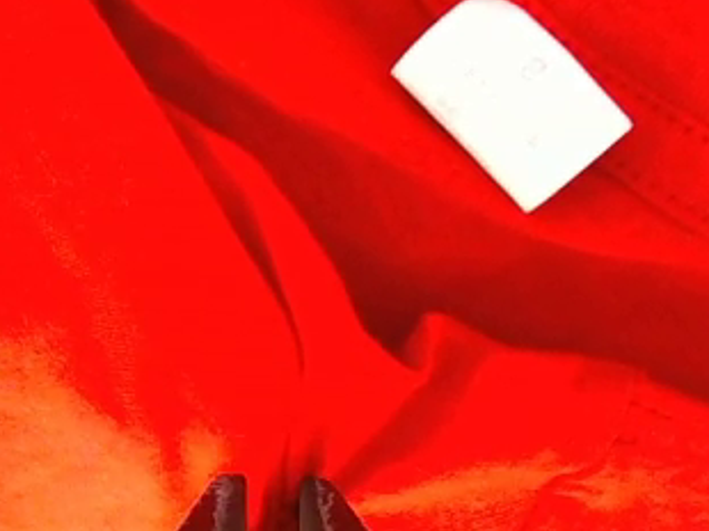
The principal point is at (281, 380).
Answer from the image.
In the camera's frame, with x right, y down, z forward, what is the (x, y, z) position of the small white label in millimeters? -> 27, -36, 109
